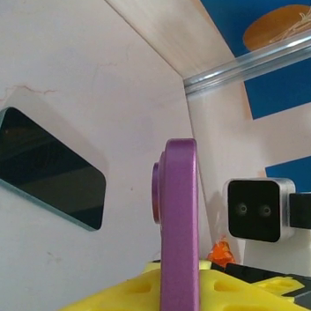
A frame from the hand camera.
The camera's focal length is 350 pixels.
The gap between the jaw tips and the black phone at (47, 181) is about 253 mm.
